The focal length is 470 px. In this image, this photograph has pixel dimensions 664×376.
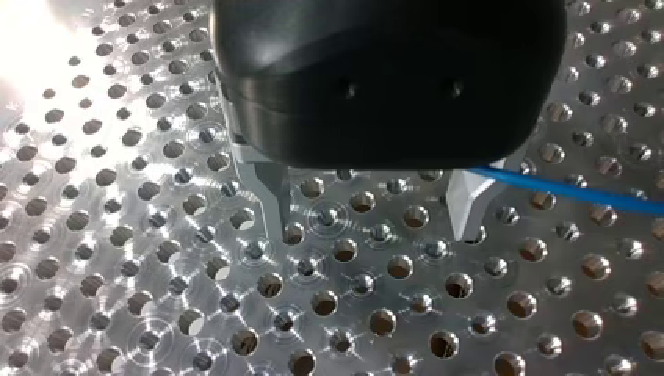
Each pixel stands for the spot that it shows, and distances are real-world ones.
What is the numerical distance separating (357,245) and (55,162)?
13.1 cm

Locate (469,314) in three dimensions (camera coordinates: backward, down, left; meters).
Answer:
(-0.154, 0.036, -0.043)

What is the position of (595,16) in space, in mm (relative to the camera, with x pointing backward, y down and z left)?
(-208, -81, -113)

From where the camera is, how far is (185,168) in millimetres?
190

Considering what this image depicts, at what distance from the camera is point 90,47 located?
0.742ft

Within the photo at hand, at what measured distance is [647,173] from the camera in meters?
0.172

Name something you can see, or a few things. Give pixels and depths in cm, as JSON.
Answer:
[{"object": "perforated worktop", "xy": [118, 235], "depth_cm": 17.9}]

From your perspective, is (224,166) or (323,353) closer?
(323,353)

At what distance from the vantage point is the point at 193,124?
20.0cm

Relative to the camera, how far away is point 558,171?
17.6 centimetres

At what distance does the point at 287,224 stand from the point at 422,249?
0.162 feet

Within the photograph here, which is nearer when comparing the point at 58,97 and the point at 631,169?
the point at 631,169

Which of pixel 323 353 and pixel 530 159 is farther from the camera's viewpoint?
pixel 530 159

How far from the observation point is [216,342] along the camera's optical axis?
15.7 centimetres

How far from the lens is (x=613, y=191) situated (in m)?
0.170

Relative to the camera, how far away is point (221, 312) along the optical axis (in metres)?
0.162

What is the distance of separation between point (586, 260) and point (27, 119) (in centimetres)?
23.2
